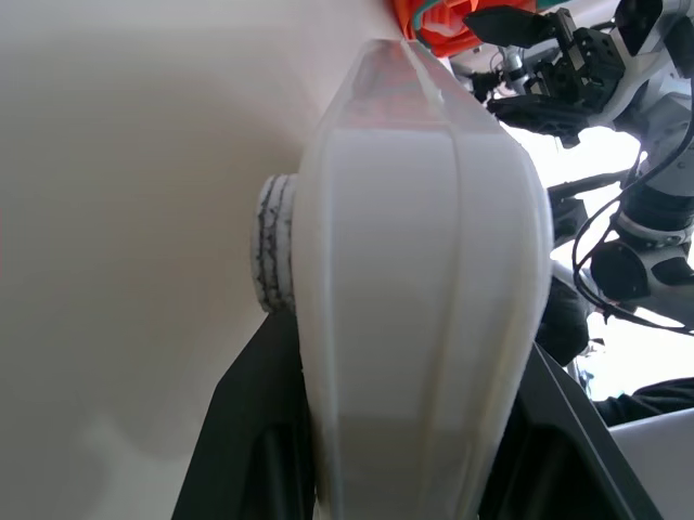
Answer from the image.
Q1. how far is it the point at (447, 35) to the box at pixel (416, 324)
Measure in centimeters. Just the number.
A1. 44.4

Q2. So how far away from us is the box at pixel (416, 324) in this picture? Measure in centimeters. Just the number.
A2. 5.5

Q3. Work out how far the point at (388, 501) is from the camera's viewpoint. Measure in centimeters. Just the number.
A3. 6.3

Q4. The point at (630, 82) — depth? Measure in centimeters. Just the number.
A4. 27.5

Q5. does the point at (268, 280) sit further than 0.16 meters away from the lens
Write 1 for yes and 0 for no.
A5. 0

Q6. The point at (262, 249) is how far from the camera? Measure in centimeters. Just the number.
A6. 6.7

